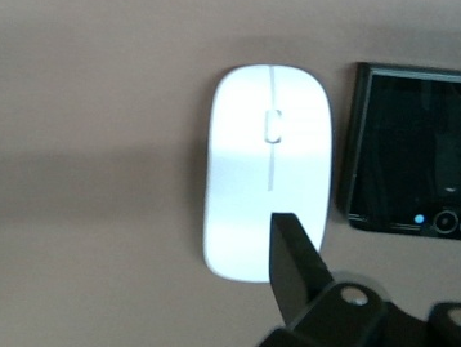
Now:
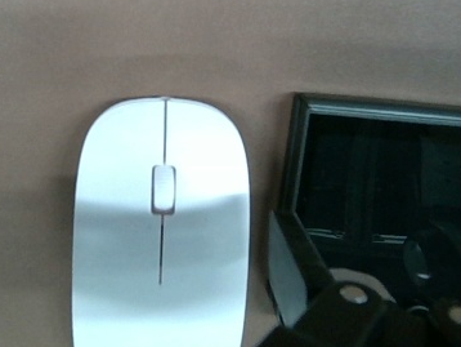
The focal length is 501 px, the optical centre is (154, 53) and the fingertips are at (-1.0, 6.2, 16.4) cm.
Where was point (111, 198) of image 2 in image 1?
[235, 134]
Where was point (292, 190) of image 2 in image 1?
[358, 130]
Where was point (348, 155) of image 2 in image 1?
[399, 103]
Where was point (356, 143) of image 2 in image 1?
[404, 95]
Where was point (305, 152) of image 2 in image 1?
[369, 102]
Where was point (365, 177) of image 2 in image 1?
[409, 120]
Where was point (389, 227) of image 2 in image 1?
[425, 156]
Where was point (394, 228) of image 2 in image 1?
[428, 157]
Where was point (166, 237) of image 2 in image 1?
[275, 160]
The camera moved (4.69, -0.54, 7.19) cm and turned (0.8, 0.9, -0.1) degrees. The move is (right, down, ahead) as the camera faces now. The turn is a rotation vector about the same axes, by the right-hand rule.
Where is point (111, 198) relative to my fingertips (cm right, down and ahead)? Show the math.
Same point in image 1: (235, 134)
Lens distortion: small
Corrected for the turn = (235, 134) rotated by (-0.8, -0.9, 0.1) degrees = (227, 141)
Disparity in x = 227 - 111 = 116 px
Pixels from centre = 227 - 154 = 73 px
Depth = (focal length * move right - pixels from centre * move ahead) / disparity = (501 * 4.69 - 73 * 7.19) / 116 = (2349.69 - 524.87) / 116 = 1824.82 / 116 = 15.7 cm
Right of the camera = (x - centre x) * depth / focal length = (111 - 154) * 15.7 / 501 = -1.3 cm
Down from the camera = (y - centre y) * depth / focal length = (198 - 53) * 15.7 / 501 = 4.5 cm
Offset = (right, down, depth) - fingertips = (-1.3, 4.5, 15.7) - (-1.0, 6.2, 16.4) = (-0.3, -1.7, -0.7) cm
If I closed now, would that point be between the fingertips? maybe
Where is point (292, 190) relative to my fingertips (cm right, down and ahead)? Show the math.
Same point in image 1: (358, 130)
Lens distortion: small
Corrected for the turn = (358, 130) rotated by (-0.8, -0.9, 0.1) degrees = (349, 137)
Disparity in x = 349 - 292 = 57 px
Pixels from centre = 349 - 154 = 195 px
Depth = (focal length * move right - pixels from centre * move ahead) / disparity = (501 * 4.69 - 195 * 7.19) / 57 = (2349.69 - 1402.05) / 57 = 947.64 / 57 = 16.6 cm
Right of the camera = (x - centre x) * depth / focal length = (292 - 154) * 16.6 / 501 = 4.6 cm
Down from the camera = (y - centre y) * depth / focal length = (190 - 53) * 16.6 / 501 = 4.5 cm
Offset = (right, down, depth) - fingertips = (4.6, 4.5, 16.6) - (-1.0, 6.2, 16.4) = (5.6, -1.7, 0.2) cm
If I closed now, would that point be between the fingertips? no
